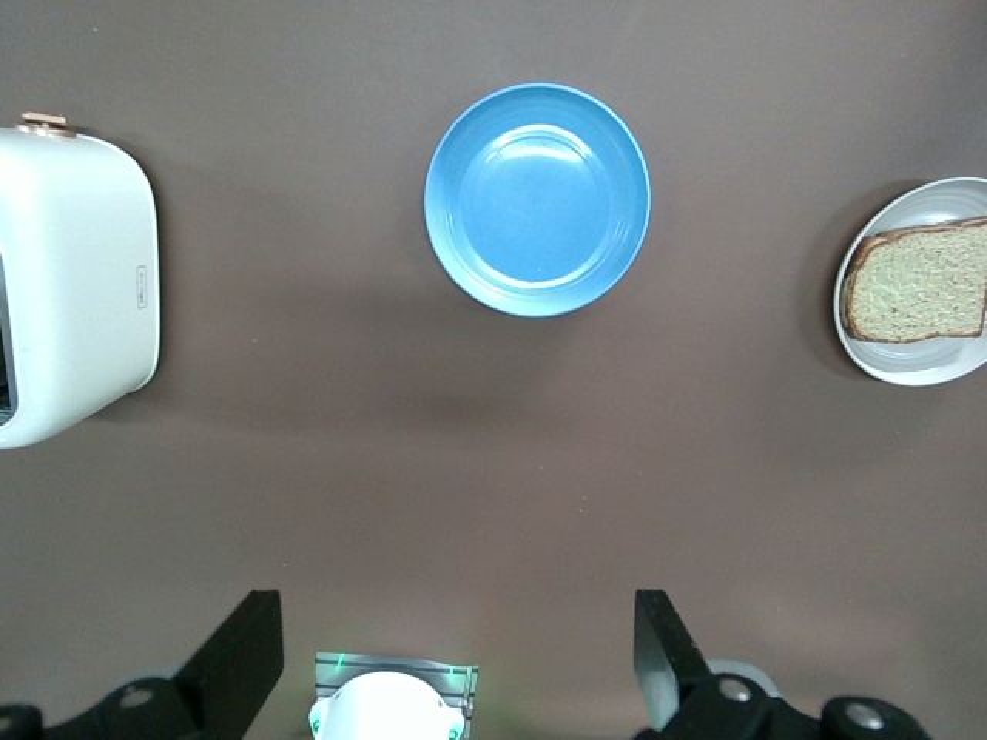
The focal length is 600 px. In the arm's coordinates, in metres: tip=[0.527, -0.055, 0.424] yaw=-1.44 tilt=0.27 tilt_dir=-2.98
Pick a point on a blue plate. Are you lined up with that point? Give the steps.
Blue plate: pixel (535, 184)
Where the gripper would land: (481, 284)
Error right in the image: about 0.053 m
Error up in the image: about 0.088 m
Image right, in the arm's axes = (cos(yaw), sin(yaw)) = (cos(-1.44), sin(-1.44)) = (0.130, -0.991)
Image up, in the arm's axes = (-sin(yaw), cos(yaw)) = (0.991, 0.130)
Move = error right * image right + error up * image up = 0.053 * (0.130, -0.991) + 0.088 * (0.991, 0.130) = (0.094, -0.041) m
New position = tip + move = (0.527, -0.055) + (0.094, -0.041) = (0.621, -0.096) m
Distance to move = sqrt(0.094^2 + (-0.041)^2) = 0.103 m
Lined up (within 0.02 m)? 0.103 >= 0.02, so no
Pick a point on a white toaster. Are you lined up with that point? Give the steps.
White toaster: pixel (80, 309)
Where the gripper would land: (481, 284)
Error right in the image: about -0.299 m
Error up in the image: about 0.014 m (as if seen from straight overhead; perspective puts the point's pixel below the landing spot)
Image right, in the arm's axes = (cos(yaw), sin(yaw)) = (cos(-1.44), sin(-1.44)) = (0.130, -0.991)
Image up, in the arm's axes = (-sin(yaw), cos(yaw)) = (0.991, 0.130)
Move = error right * image right + error up * image up = -0.299 * (0.130, -0.991) + 0.014 * (0.991, 0.130) = (-0.025, 0.298) m
New position = tip + move = (0.527, -0.055) + (-0.025, 0.298) = (0.502, 0.243) m
Distance to move = sqrt((-0.025)^2 + 0.298^2) = 0.299 m
Lined up (within 0.02 m)? 0.299 >= 0.02, so no
